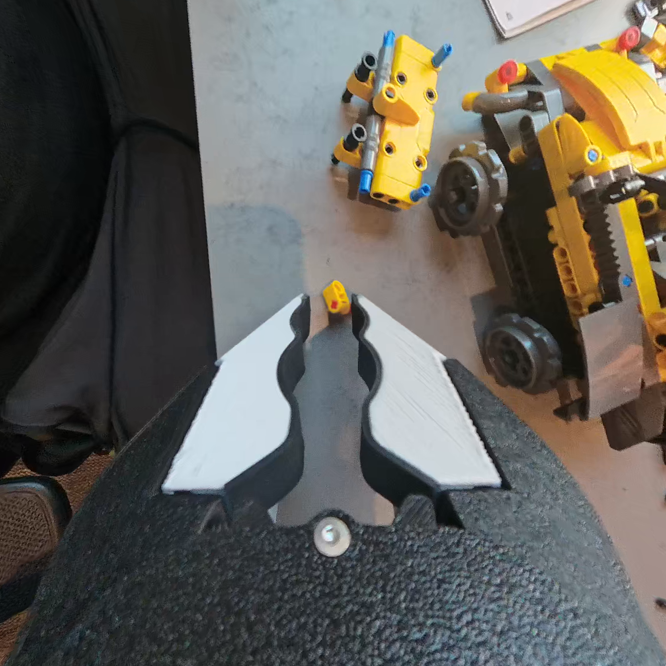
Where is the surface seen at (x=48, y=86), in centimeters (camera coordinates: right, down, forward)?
(-15.2, -13.2, 17.1)

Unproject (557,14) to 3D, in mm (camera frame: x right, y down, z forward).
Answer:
(120, -171, 171)

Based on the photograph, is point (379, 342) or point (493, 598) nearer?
point (493, 598)

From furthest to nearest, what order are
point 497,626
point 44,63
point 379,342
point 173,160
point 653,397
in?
1. point 173,160
2. point 44,63
3. point 653,397
4. point 379,342
5. point 497,626

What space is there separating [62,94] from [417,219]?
0.209 m

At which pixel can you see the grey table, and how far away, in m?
(266, 73), 0.150 m

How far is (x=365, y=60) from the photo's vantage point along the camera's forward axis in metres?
0.134

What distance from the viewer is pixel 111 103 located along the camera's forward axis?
221 mm

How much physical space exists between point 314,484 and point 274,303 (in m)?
0.093

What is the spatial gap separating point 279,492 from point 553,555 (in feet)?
0.172

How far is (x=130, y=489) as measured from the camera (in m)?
0.062

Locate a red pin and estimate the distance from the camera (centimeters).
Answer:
(334,305), 15.5 centimeters

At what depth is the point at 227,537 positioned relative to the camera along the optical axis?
0.169 feet

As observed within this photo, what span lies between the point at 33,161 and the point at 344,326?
0.181 metres

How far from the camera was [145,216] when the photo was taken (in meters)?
0.227

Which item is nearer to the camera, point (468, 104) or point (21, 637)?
point (21, 637)

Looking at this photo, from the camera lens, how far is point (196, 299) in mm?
235

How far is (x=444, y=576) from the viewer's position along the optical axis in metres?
0.047

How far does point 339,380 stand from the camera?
16.1 cm
